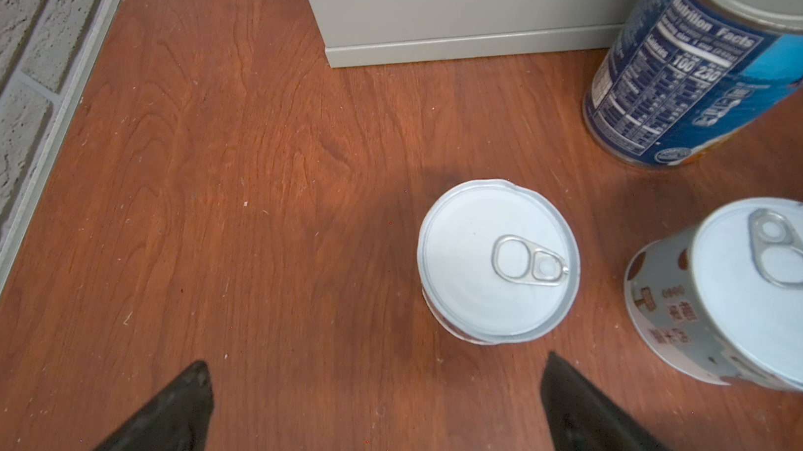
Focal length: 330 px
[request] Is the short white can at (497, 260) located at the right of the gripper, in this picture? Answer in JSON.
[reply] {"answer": true}
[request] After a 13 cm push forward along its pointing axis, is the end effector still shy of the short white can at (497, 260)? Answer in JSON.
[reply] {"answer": false}
